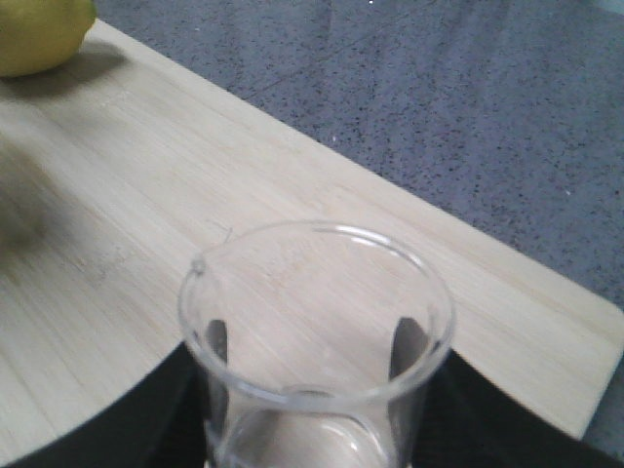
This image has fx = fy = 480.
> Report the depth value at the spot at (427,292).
roughly 9.4 centimetres
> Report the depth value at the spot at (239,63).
roughly 31.7 centimetres
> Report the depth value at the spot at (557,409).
roughly 13.8 centimetres
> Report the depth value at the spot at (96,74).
roughly 26.4 centimetres
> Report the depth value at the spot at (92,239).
roughly 18.0 centimetres
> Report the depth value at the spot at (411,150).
roughly 25.6 centimetres
